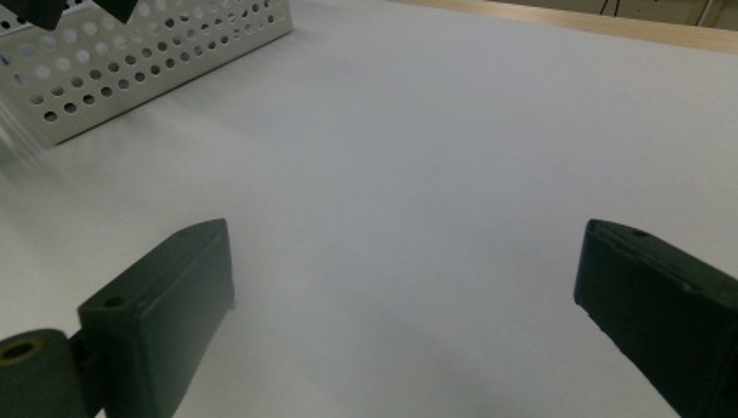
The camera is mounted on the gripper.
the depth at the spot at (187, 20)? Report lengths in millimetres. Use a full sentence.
The camera sees the spot at (187, 20) at a depth of 342 millimetres.

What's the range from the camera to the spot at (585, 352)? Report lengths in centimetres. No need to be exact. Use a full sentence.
Along the camera's viewing axis, the spot at (585, 352) is 15 centimetres out.

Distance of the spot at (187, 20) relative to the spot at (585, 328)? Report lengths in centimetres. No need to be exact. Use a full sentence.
The 3D distance between the spot at (585, 328) and the spot at (187, 20) comes to 38 centimetres.

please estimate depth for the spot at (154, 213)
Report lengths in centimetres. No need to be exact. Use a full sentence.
The z-distance from the camera to the spot at (154, 213) is 24 centimetres.

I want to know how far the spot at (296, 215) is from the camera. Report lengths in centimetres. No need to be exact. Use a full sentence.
The camera is separated from the spot at (296, 215) by 22 centimetres.

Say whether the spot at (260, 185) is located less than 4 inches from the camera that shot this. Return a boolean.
false

